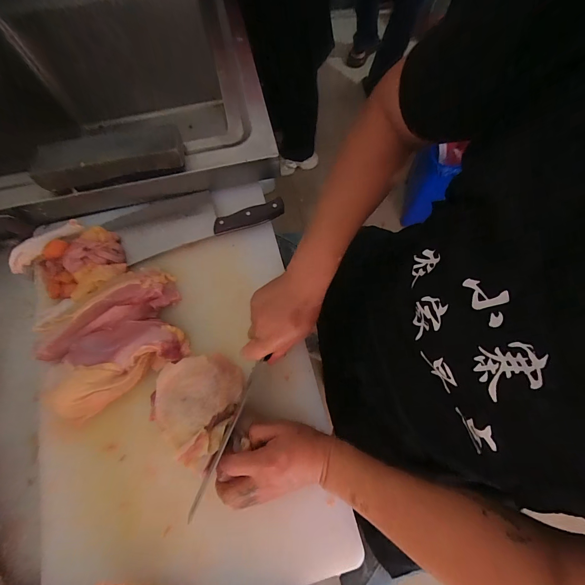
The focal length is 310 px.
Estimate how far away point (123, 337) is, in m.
0.432
